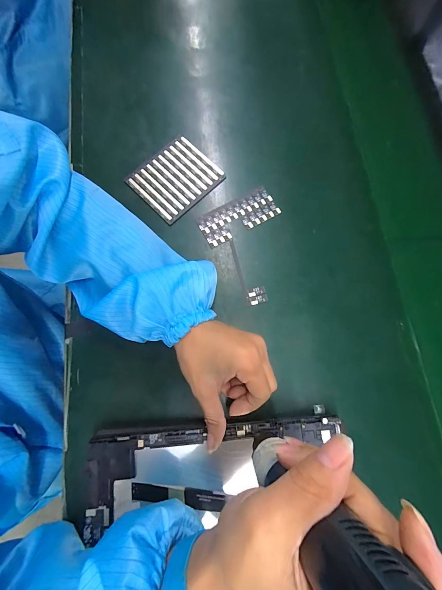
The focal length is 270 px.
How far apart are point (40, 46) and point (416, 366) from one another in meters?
0.843

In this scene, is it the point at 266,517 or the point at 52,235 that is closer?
the point at 266,517

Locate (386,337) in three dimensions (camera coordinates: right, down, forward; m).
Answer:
(0.191, 0.049, 0.309)

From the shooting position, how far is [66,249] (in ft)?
0.898

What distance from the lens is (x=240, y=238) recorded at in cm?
33.1

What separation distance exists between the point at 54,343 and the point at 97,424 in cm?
14.9

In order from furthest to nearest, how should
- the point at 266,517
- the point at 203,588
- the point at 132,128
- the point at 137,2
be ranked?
the point at 137,2 → the point at 132,128 → the point at 203,588 → the point at 266,517

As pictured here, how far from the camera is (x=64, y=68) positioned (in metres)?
0.559

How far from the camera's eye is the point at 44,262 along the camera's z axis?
0.286m

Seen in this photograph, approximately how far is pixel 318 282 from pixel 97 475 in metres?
0.304

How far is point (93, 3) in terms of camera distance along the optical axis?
46.9cm

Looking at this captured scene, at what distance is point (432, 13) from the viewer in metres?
0.562

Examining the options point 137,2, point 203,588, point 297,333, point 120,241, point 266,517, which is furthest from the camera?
point 137,2

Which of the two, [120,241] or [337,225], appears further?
[337,225]

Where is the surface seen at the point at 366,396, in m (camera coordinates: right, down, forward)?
(0.157, 0.109, 0.290)

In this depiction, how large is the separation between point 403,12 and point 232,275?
27.84 inches

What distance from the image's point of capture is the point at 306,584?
4.59 inches

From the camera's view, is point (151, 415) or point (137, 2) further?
point (137, 2)

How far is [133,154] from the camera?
14.13 inches

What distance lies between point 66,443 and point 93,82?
478mm

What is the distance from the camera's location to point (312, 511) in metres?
0.122

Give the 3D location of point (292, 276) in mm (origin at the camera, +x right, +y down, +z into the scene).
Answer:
(86, -23, 324)

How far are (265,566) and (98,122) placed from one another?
47.8 cm
